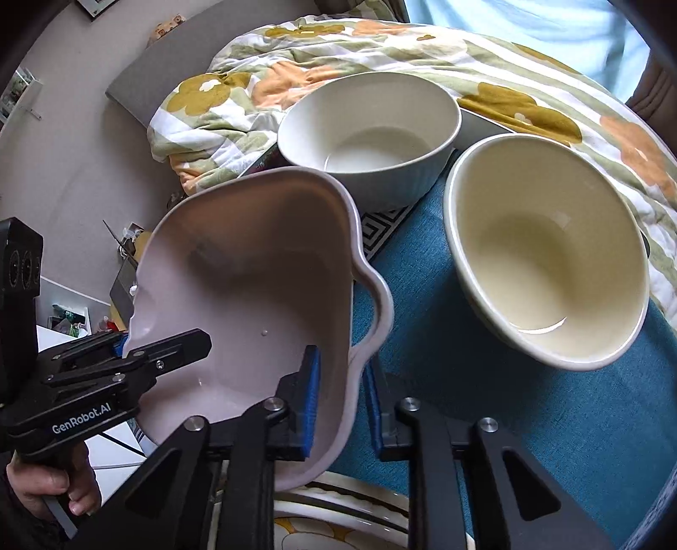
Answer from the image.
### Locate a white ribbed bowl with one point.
(368,127)

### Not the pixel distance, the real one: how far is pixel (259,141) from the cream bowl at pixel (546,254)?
615mm

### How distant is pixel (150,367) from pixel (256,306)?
82mm

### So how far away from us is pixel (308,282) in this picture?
161mm

